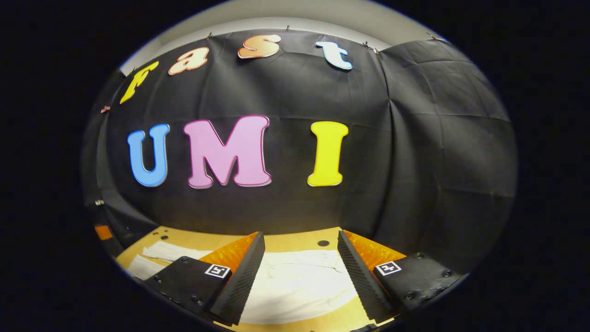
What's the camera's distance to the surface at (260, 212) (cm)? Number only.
62.3
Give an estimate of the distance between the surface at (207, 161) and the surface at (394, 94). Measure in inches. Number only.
40.3
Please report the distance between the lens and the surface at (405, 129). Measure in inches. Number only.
23.7
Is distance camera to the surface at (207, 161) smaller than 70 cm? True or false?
True.
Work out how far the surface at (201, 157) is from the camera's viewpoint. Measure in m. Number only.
0.495
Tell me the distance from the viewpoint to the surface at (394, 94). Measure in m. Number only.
0.596
